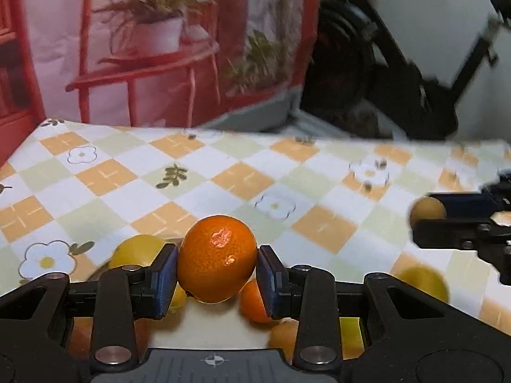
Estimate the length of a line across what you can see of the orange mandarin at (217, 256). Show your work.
Physical size ≈ 3.8 cm
Endpoints: (212, 303), (222, 215)
Size in pixels = √((222 − 212)² + (303 − 215)²) = 89 px
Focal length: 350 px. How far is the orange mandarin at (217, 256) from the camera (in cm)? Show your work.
Depth = focal length × physical size / size in pixels = 350 × 3.8 / 89 = 14.9 cm
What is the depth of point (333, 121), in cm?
145.9
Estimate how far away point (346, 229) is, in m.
0.34
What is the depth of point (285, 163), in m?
0.44
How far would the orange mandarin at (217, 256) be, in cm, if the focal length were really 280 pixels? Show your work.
Depth = focal length × physical size / size in pixels = 280 × 3.8 / 89 = 12.0 cm
